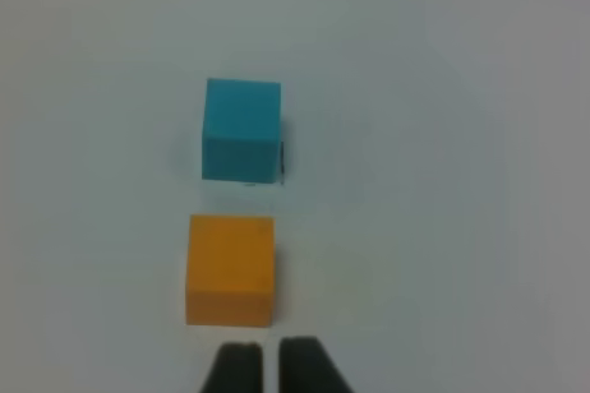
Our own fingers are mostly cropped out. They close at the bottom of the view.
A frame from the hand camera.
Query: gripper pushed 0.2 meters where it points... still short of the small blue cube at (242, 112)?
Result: Yep
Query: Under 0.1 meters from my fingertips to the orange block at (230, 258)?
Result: Nope
